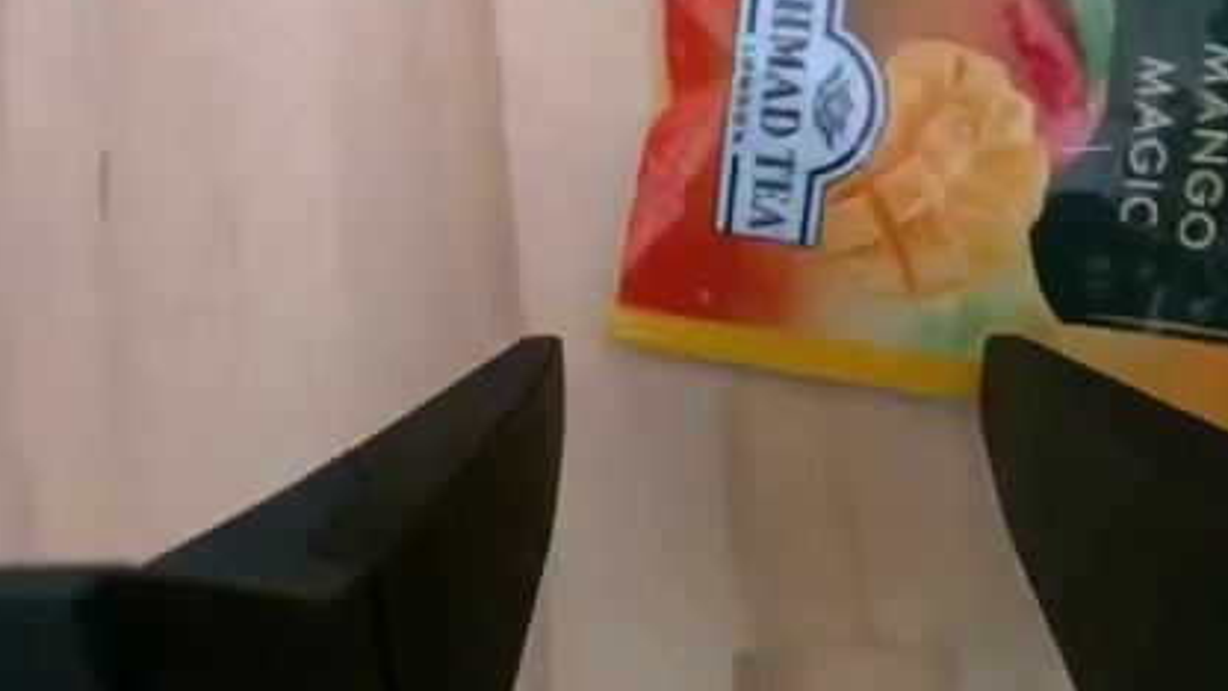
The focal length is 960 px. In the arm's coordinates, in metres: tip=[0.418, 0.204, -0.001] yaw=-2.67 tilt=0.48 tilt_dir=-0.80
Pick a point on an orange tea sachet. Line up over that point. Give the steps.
Orange tea sachet: at (996, 93)
Going straight down, the gripper lands at: (783, 381)
Offset right in the image ≈ 0.025 m
Offset up in the image ≈ 0.032 m
Image right, in the arm's axes = (cos(yaw), sin(yaw)) = (cos(-2.67), sin(-2.67)) = (-0.891, -0.454)
Image up, in the arm's axes = (-sin(yaw), cos(yaw)) = (0.454, -0.891)
Move = offset right * image right + offset up * image up = 0.025 * (-0.891, -0.454) + 0.032 * (0.454, -0.891) = (-0.008, -0.040) m
New position = tip + move = (0.418, 0.204) + (-0.008, -0.040) = (0.410, 0.164) m
Distance to move = sqrt((-0.008)^2 + (-0.040)^2) = 0.041 m
Lined up to begin with (within 0.02 m)? 0.041 >= 0.02, so no
